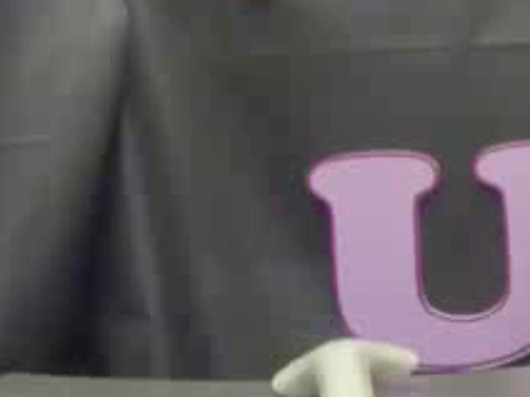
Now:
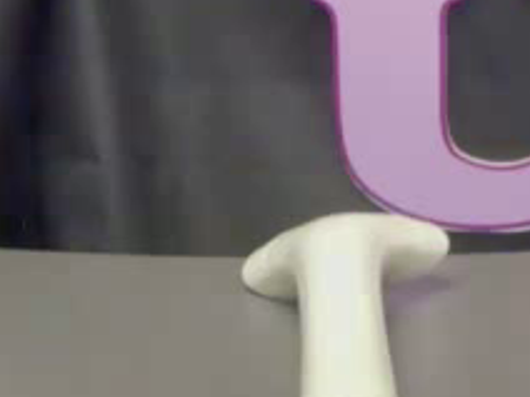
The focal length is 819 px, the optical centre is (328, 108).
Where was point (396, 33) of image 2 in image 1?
[380, 220]
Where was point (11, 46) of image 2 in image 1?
[82, 227]
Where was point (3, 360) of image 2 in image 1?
out of view
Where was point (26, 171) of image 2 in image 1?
[93, 329]
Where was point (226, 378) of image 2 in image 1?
out of view
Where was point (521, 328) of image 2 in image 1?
out of view
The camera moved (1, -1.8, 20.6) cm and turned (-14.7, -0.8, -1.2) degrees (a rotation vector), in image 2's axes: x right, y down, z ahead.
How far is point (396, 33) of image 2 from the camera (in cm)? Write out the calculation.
Same point in image 1: (380, 220)
Lens distortion: too large to triangulate
Depth by eye: about 74.1 cm
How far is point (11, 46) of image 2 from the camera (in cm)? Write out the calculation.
Same point in image 1: (82, 227)
Lens distortion: too large to triangulate
Depth by eye: about 61.8 cm
